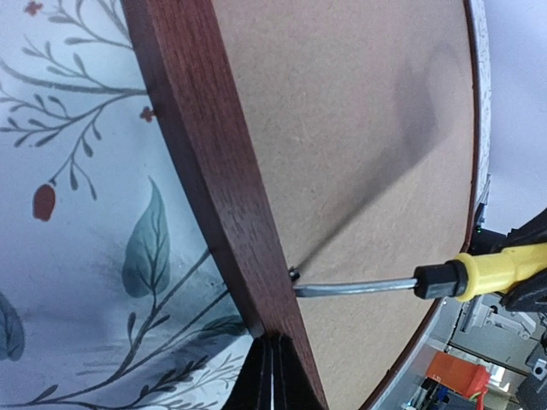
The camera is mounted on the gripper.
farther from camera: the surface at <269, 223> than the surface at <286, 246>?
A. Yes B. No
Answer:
B
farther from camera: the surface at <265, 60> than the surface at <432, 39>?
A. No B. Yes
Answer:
A
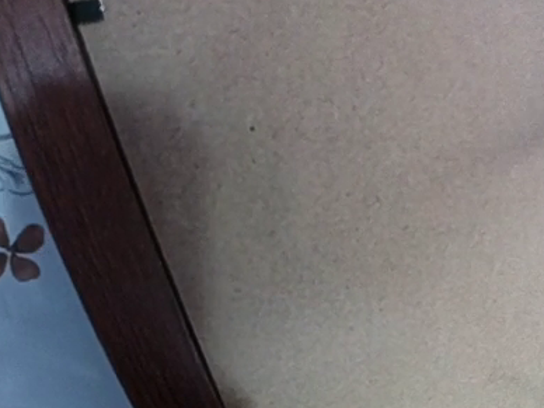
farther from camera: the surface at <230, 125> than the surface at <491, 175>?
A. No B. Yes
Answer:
A
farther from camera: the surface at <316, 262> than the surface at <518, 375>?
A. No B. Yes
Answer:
A
